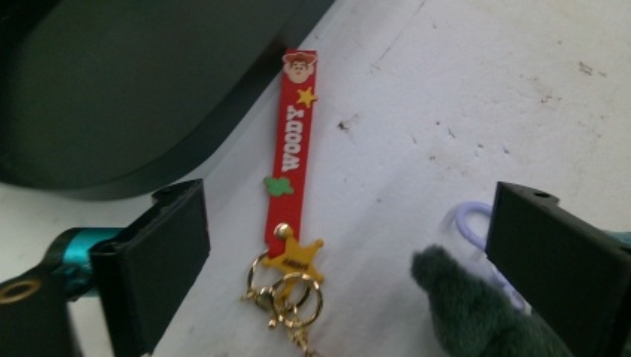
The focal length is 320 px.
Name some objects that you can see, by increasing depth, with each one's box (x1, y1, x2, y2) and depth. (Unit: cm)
dark green plush toy: [412, 245, 571, 357]; 11.3 cm
red keychain strap: [265, 51, 317, 259]; 15.8 cm
purple cord loop: [455, 202, 527, 311]; 16.3 cm

